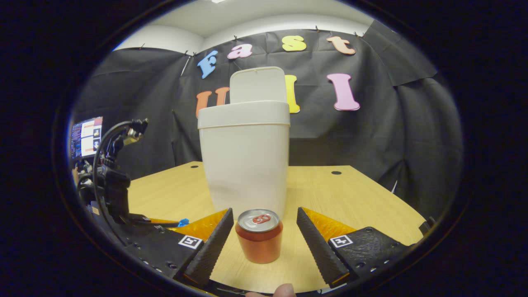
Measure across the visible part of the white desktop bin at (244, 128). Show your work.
Actual size ≈ 17.8 cm
Edges: (202, 158), (288, 159)
Size in the image = √((288 − 202)² + (159 − 158)²) = 86 px
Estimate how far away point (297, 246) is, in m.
0.183
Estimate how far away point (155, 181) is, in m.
0.485
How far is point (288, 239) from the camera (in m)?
0.211
